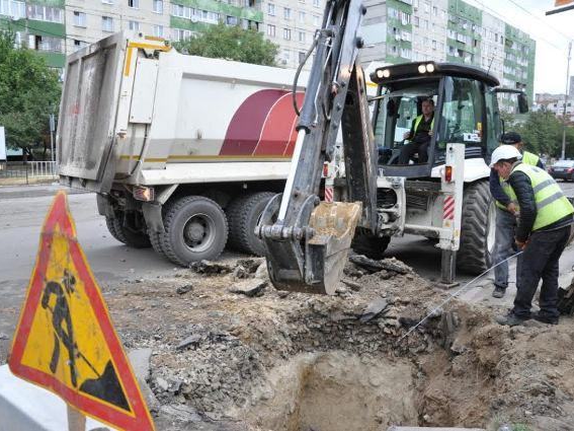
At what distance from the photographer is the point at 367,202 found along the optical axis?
529cm

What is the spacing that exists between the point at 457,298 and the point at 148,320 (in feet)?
9.76

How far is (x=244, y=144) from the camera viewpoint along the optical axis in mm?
8181

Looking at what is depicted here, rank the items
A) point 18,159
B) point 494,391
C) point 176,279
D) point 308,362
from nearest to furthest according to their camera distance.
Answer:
point 494,391, point 308,362, point 176,279, point 18,159

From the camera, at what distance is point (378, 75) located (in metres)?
7.41

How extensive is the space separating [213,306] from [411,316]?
1.84 metres

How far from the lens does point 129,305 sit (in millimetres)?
5328

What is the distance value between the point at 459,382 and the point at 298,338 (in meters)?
1.39

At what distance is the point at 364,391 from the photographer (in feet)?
16.0

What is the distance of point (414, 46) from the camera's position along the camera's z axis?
6253 cm

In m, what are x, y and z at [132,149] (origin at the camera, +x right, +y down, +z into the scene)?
(-1.95, -0.83, 6.90)

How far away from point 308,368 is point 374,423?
0.71 meters

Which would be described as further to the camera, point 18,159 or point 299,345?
point 18,159

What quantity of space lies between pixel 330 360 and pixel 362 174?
1703mm

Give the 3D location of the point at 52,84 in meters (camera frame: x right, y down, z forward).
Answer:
(-12.62, -7.02, 29.30)

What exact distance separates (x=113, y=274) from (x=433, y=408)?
438 cm

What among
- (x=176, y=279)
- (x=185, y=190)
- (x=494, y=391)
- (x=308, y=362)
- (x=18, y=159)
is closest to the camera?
(x=494, y=391)

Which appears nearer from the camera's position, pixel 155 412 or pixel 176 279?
pixel 155 412

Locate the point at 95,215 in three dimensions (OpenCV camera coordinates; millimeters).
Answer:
(-4312, 0, 12311)

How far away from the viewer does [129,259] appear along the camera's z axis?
795 cm

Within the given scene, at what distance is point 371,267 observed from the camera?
6.49 m

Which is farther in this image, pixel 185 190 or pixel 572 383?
pixel 185 190

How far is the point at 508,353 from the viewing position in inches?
160
